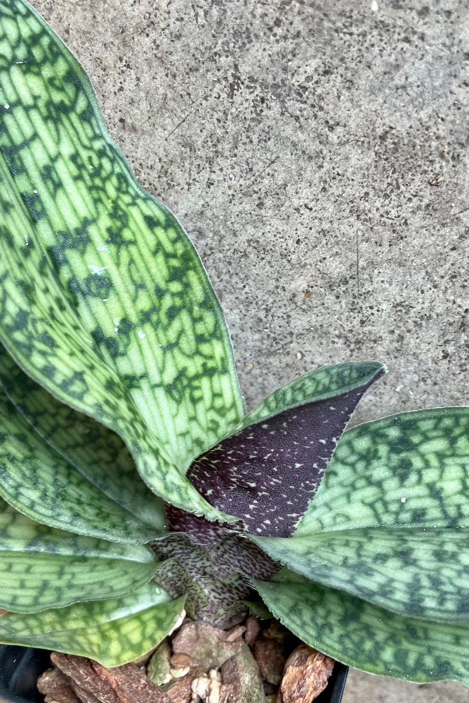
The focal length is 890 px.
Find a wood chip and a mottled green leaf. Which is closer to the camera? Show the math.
Wood chip: pixel (205, 644), depth ≈ 23.5 cm
Mottled green leaf: pixel (281, 450), depth ≈ 19.4 cm
Comparison: 19.4 < 23.5
Closer: mottled green leaf
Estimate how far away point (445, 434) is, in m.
0.22
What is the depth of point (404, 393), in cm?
28.7
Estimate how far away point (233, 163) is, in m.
0.27
